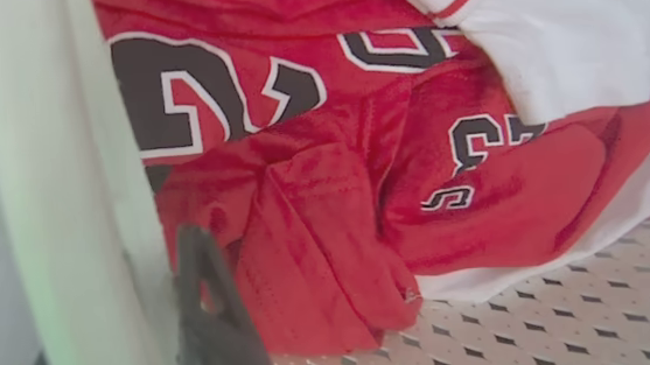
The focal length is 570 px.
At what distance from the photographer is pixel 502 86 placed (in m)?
0.274

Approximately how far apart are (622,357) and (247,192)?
15.7 cm

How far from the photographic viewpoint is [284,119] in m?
0.249

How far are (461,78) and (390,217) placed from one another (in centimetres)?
6.8

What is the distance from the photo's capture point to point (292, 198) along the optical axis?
24.9 cm

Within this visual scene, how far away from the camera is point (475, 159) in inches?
10.71

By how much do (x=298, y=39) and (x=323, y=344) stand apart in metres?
0.128

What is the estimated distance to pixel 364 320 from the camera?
25.5cm

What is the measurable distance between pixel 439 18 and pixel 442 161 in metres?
0.059

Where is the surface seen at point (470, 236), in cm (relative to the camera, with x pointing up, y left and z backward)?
(-2.4, -6.1, -27.3)

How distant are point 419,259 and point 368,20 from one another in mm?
104

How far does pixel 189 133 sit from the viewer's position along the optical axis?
0.662ft

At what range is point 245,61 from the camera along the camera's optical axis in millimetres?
221

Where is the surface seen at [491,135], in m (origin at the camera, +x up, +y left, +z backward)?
(0.020, -0.069, -0.274)

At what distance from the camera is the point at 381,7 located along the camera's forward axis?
244 millimetres

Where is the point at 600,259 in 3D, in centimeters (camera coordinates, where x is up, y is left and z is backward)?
(-3.6, -12.1, -29.7)

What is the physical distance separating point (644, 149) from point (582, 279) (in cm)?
6.6

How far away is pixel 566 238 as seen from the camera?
11.32 inches
